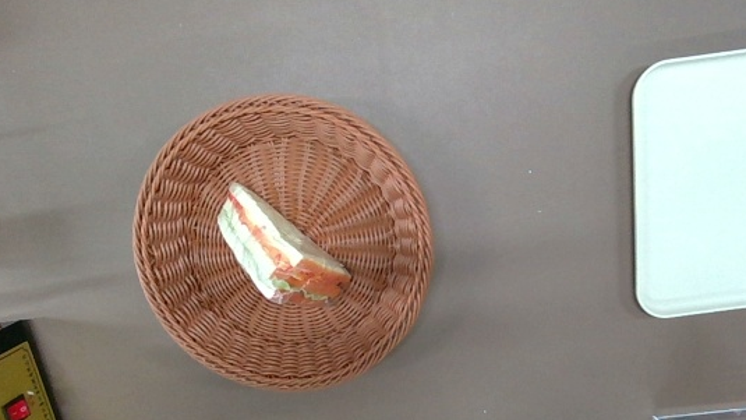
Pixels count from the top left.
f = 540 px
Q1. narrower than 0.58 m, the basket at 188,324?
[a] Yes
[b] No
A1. [a] Yes

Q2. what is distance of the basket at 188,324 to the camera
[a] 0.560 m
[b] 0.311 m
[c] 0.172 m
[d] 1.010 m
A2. [a] 0.560 m

